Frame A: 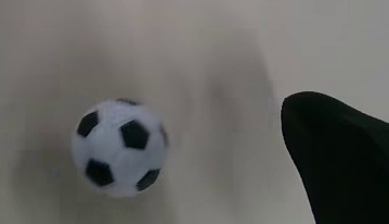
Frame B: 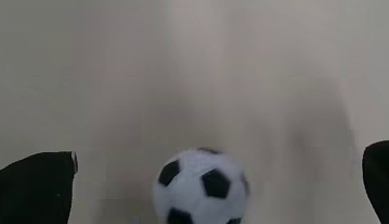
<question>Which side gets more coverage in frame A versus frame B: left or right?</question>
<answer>Right</answer>
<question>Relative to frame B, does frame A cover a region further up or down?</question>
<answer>Down</answer>
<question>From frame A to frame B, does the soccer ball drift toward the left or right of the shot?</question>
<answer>Right</answer>
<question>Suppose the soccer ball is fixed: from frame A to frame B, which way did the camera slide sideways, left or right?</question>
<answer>Left</answer>
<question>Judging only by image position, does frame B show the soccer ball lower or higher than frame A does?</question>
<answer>Lower</answer>
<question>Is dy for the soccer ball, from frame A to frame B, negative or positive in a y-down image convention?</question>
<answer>Positive</answer>
